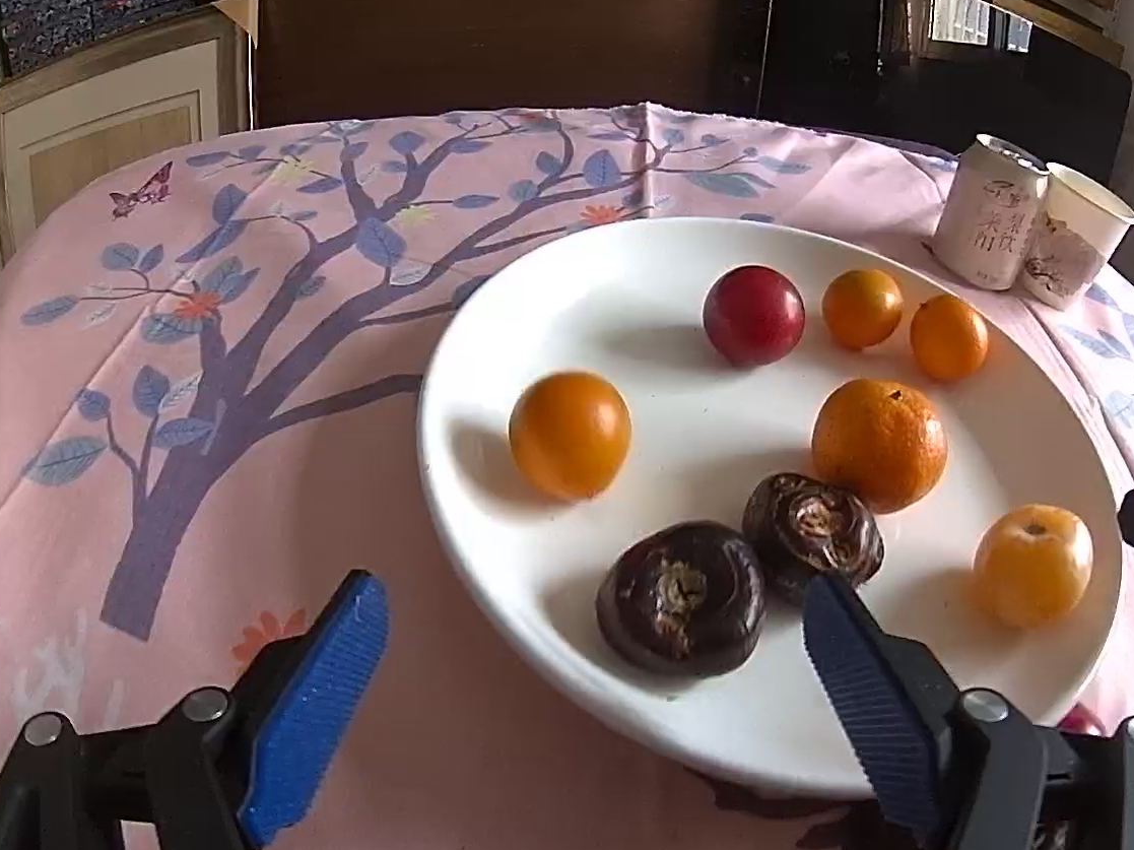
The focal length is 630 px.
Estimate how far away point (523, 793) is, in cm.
13.6
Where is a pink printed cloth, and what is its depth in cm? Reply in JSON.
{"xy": [158, 443], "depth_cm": 20.3}
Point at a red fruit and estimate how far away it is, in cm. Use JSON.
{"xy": [751, 310], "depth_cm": 23.1}
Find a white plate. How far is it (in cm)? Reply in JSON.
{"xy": [610, 301], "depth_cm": 26.2}
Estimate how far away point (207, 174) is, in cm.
36.9
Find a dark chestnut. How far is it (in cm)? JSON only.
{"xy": [683, 599], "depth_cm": 14.9}
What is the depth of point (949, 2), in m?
0.805
